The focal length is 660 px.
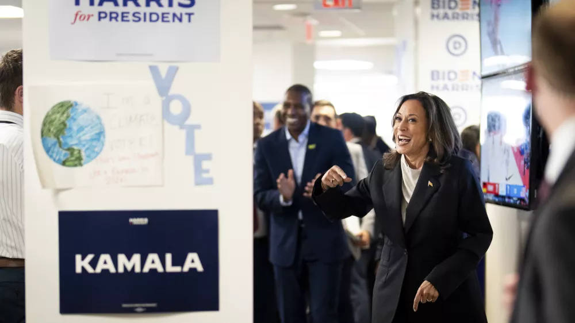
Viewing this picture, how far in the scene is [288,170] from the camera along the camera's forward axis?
425cm

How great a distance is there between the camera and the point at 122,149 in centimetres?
272

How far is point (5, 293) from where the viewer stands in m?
2.95

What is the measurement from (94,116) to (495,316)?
2865mm

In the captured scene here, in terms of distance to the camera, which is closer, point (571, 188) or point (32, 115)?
point (571, 188)

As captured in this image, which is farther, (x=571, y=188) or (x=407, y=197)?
(x=407, y=197)

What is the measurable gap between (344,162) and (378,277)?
1.22 metres

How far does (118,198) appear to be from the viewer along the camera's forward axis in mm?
2730

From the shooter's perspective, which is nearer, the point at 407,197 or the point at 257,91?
the point at 407,197

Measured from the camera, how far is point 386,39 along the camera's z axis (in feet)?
50.6

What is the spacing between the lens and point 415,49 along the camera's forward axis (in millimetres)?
8227

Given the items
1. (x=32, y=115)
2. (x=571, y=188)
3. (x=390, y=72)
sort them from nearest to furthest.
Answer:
(x=571, y=188) → (x=32, y=115) → (x=390, y=72)

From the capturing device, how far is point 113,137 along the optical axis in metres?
2.72

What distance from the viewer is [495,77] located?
379 centimetres

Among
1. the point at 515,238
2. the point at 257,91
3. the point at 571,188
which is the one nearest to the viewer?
the point at 571,188

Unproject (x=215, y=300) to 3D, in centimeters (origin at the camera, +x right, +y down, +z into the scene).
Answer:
(-30, 59, 277)

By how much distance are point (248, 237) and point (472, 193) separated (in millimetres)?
1010

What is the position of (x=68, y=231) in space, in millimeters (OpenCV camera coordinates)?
(-902, 288, 2711)

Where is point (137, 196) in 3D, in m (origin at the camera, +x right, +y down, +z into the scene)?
(-0.62, 0.15, 2.73)

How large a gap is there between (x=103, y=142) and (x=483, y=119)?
7.78 ft

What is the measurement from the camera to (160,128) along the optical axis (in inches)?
107

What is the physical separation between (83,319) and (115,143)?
75cm

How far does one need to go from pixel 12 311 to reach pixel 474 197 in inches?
83.2
